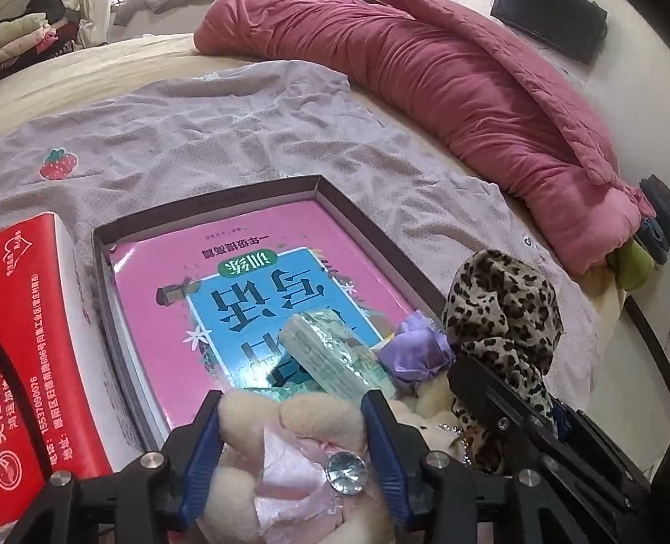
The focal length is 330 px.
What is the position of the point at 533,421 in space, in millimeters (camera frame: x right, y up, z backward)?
(76, -52, -94)

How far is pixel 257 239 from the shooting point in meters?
0.275

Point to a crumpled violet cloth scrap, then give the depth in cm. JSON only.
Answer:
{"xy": [416, 352], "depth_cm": 17.2}

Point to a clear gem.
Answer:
(346, 473)

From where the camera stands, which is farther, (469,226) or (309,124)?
(309,124)

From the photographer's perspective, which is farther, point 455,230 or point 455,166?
point 455,166

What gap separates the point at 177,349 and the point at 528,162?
54.2 centimetres

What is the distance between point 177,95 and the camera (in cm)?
47.3

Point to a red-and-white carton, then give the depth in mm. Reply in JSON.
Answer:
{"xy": [31, 349], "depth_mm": 88}

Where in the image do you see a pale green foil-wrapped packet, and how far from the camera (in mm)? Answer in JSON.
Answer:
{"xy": [331, 349], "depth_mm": 164}

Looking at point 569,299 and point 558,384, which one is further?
point 569,299

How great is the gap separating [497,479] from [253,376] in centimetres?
15.8

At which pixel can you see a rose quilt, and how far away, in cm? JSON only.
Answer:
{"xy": [459, 96], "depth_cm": 52.0}

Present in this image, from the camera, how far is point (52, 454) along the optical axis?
66mm

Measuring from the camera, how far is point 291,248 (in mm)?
280

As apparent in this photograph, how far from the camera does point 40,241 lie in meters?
0.127

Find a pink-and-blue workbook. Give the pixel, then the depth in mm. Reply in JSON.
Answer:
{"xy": [247, 280], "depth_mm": 242}

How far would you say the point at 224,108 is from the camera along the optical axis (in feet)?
1.519

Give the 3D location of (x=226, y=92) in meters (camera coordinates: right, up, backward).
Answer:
(-0.186, 0.339, -0.508)

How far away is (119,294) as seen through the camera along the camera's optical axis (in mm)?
198

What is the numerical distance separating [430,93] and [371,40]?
0.227 m

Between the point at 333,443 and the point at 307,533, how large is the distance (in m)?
0.031

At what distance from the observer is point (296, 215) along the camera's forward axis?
311 mm
